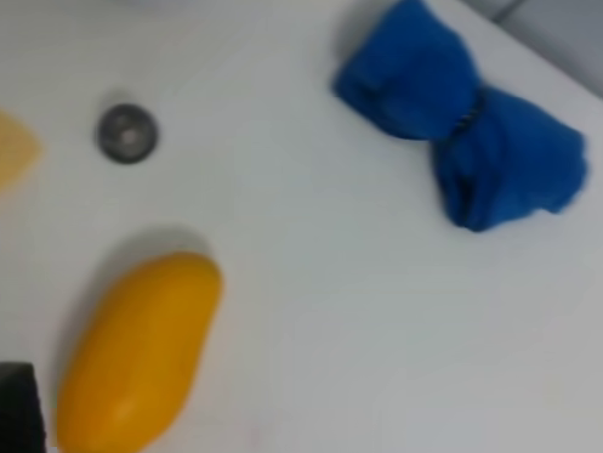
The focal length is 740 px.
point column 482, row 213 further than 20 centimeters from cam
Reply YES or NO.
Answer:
YES
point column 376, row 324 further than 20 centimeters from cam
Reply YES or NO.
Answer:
YES
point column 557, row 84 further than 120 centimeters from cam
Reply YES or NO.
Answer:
NO
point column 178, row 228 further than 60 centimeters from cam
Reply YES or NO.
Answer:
NO
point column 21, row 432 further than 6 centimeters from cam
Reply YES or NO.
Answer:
YES
